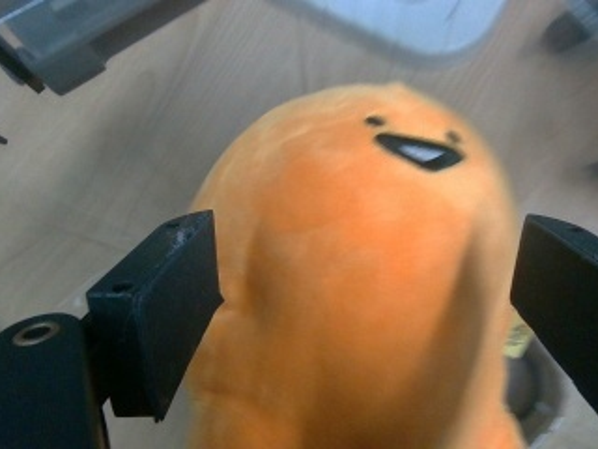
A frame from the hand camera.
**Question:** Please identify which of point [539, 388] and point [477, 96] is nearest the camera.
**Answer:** Point [539, 388]

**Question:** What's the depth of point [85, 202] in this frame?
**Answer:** Approximately 9.0in

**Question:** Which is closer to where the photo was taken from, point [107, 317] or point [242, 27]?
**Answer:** Point [107, 317]

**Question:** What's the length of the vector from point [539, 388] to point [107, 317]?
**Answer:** Approximately 8.0in

